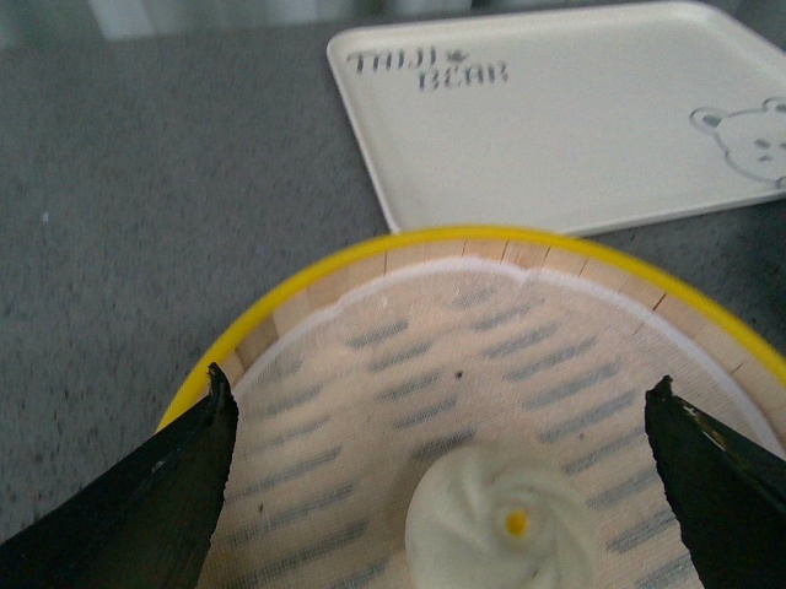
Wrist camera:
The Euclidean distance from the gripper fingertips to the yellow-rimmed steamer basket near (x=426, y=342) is 0.106 meters.
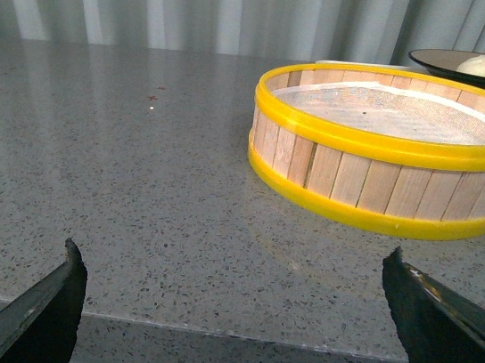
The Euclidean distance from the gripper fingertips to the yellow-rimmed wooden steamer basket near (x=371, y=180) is 0.163 meters.
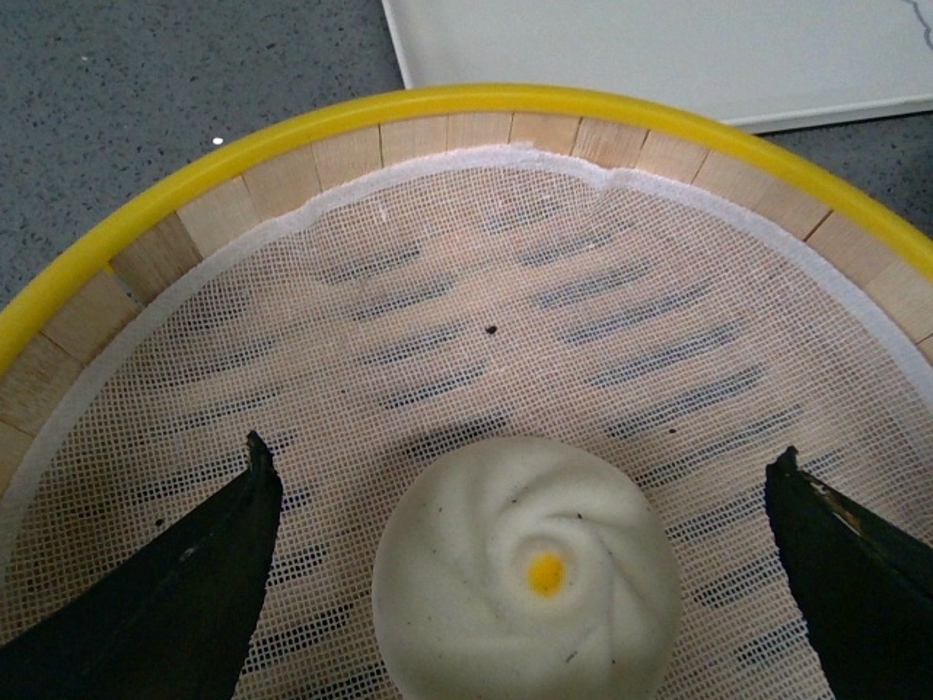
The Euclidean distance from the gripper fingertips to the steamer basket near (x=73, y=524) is 0.090 meters.
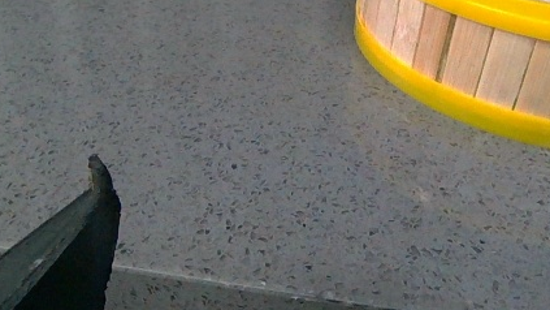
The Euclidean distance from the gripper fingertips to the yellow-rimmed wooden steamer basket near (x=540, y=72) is 0.162 meters.
